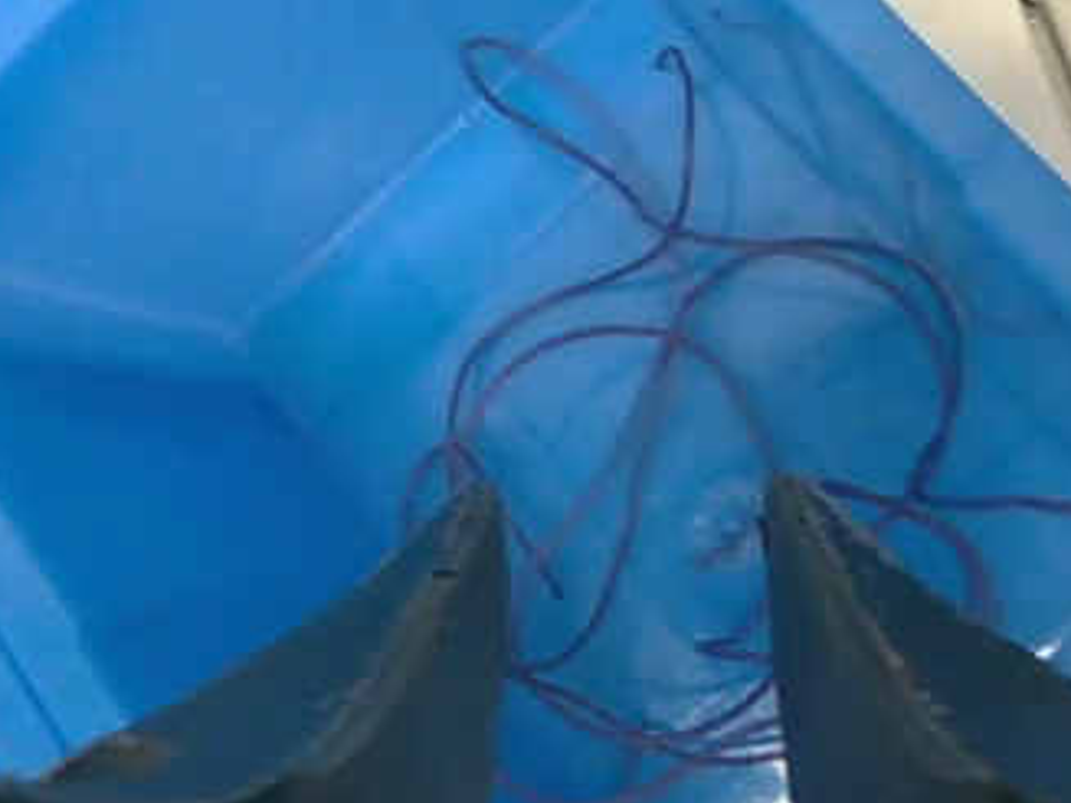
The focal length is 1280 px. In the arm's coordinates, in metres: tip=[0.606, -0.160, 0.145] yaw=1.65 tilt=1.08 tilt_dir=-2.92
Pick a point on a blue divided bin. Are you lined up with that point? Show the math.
Blue divided bin: at (142, 286)
Going straight down, the gripper lands at: (758, 533)
Offset right in the picture ≈ -0.125 m
Offset up in the picture ≈ 0.051 m
Picture right, in the arm's axes = (cos(yaw), sin(yaw)) = (cos(1.65), sin(1.65)) = (-0.079, 0.997)
Picture up, in the arm's axes = (-sin(yaw), cos(yaw)) = (-0.997, -0.079)
Move = offset right · picture right + offset up · picture up = -0.125 · (-0.079, 0.997) + 0.051 · (-0.997, -0.079) = (-0.041, -0.129) m
New position = tip + move = (0.606, -0.160) + (-0.041, -0.129) = (0.565, -0.289) m
Distance to move = √((-0.041)² + (-0.129)²) = 0.135 m
Lined up (within 0.02 m)? 0.135 ≥ 0.02, so no
